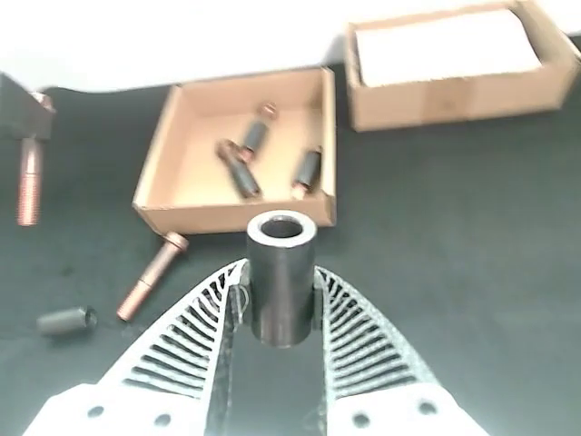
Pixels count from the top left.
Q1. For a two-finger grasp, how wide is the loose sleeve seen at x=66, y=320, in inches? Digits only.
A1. 0.7

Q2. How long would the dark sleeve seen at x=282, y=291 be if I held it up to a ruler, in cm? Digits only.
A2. 4.3

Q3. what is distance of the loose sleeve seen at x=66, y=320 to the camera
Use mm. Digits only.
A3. 301

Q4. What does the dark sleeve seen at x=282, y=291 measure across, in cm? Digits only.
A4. 1.9

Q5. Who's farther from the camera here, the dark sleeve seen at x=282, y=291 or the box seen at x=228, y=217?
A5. box

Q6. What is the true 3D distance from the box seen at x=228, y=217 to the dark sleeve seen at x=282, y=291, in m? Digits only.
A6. 0.209

